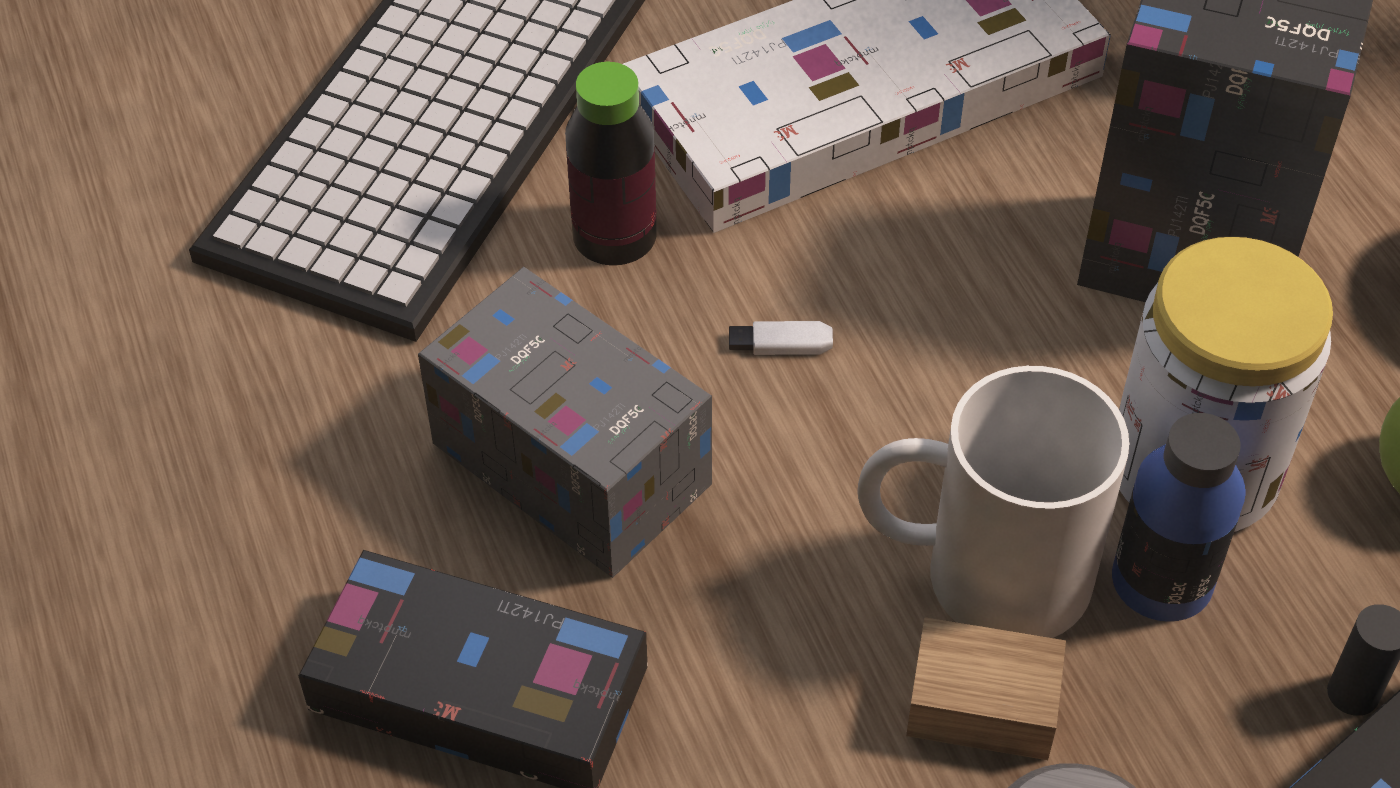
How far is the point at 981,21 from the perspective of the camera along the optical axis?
118.5 cm

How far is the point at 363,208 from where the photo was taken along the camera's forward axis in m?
1.124

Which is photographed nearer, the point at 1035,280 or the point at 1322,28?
the point at 1322,28

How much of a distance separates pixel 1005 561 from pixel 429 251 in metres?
0.348

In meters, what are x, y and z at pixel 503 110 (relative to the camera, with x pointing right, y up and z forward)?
(-0.105, 0.152, 1.171)

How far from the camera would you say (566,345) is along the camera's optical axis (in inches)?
39.37

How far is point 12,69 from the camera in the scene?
1.211m

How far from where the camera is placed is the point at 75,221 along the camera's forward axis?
1142 mm

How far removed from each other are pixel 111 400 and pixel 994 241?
17.78 inches

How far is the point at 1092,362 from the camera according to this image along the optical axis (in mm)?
1083

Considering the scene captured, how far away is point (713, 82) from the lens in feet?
3.796

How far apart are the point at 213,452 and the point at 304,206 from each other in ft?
0.491

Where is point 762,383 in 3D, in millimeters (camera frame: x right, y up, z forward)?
(31, 5, 1076)

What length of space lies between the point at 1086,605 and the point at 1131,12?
402mm

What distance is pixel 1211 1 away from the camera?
99.7cm

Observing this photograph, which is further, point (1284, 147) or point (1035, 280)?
point (1035, 280)

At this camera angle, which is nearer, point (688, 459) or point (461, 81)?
point (688, 459)
